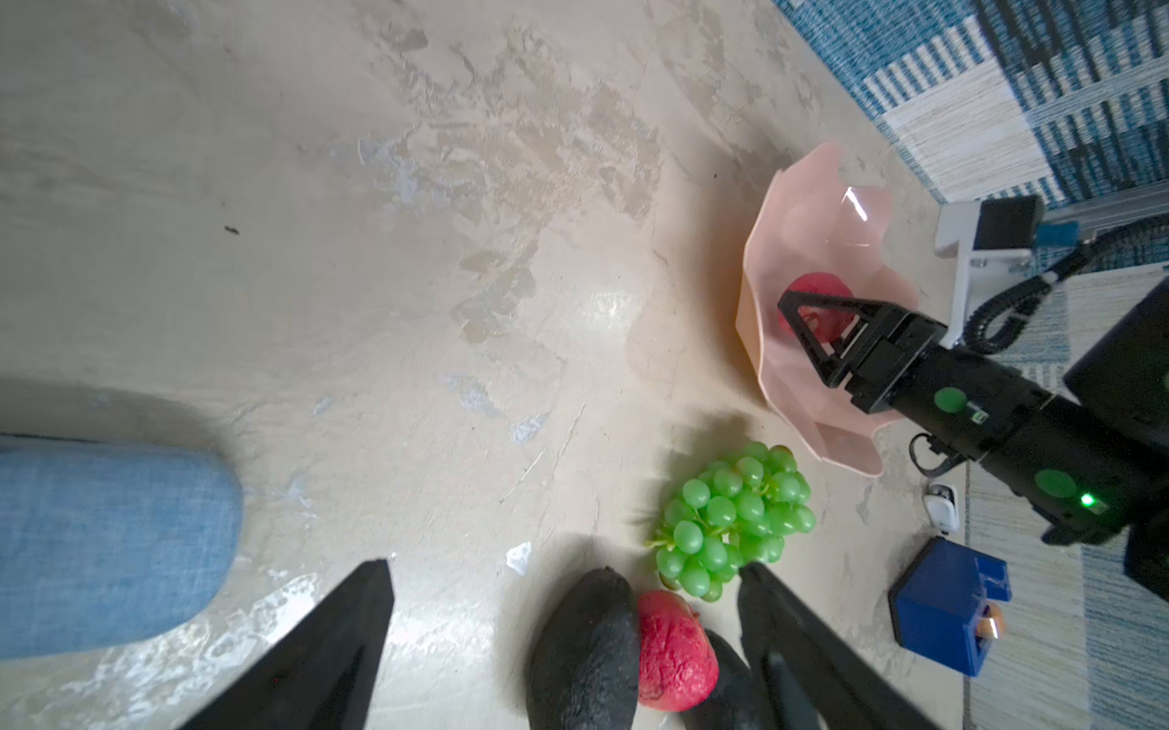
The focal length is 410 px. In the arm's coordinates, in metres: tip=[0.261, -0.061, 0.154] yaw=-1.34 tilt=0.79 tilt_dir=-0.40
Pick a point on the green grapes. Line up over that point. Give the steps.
Green grapes: pixel (727, 515)
Where the gripper would land: (419, 493)
Gap right in the image ≈ 0.187 m
Gap up in the image ≈ -0.025 m
Image right, in the arm's axes = (cos(yaw), sin(yaw)) = (cos(-1.34), sin(-1.34)) = (0.229, -0.973)
Image up, in the arm's axes = (-sin(yaw), cos(yaw)) = (0.973, 0.229)
Move = gap right × image right + gap up × image up = 0.187 × (0.229, -0.973) + (-0.025) × (0.973, 0.229) = (0.018, -0.188) m
Target = tip + move = (0.261, -0.061) + (0.018, -0.188) = (0.279, -0.249) m
Distance to move = √(0.018² + (-0.188)²) = 0.189 m
Lined up before the move (within 0.02 m)? 0.189 ≥ 0.02, so no
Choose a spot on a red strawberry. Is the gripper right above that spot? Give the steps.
Red strawberry: pixel (820, 284)
Where the gripper would land: (419, 493)
Gap right in the image ≈ 0.300 m
Gap up in the image ≈ 0.137 m
Image right, in the arm's axes = (cos(yaw), sin(yaw)) = (cos(-1.34), sin(-1.34)) = (0.229, -0.973)
Image up, in the arm's axes = (-sin(yaw), cos(yaw)) = (0.973, 0.229)
Move = gap right × image right + gap up × image up = 0.300 × (0.229, -0.973) + 0.137 × (0.973, 0.229) = (0.202, -0.261) m
Target = tip + move = (0.261, -0.061) + (0.202, -0.261) = (0.463, -0.322) m
Distance to move = √(0.202² + (-0.261)²) = 0.330 m
Lined up (within 0.02 m)? 0.330 ≥ 0.02, so no
